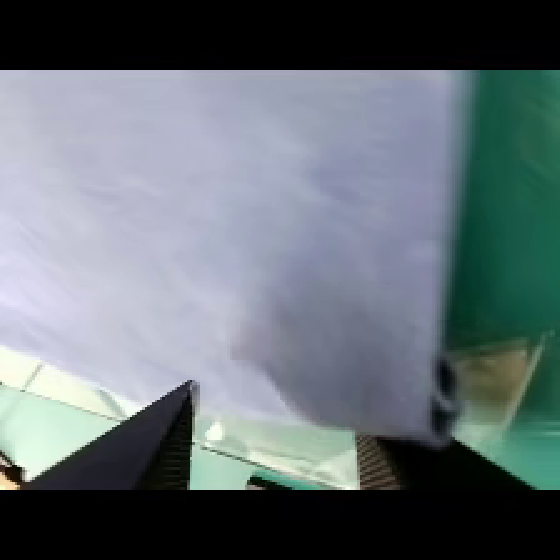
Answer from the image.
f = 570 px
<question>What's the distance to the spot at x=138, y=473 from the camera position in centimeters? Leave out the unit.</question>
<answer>11.6</answer>
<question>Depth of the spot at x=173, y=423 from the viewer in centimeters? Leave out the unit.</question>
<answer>13.8</answer>
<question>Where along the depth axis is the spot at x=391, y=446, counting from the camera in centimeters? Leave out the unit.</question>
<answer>13.3</answer>
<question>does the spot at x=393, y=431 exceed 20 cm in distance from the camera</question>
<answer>No.</answer>
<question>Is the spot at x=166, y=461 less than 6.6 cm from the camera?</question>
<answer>No.</answer>
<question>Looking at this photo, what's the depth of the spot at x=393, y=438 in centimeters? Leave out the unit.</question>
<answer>13.3</answer>
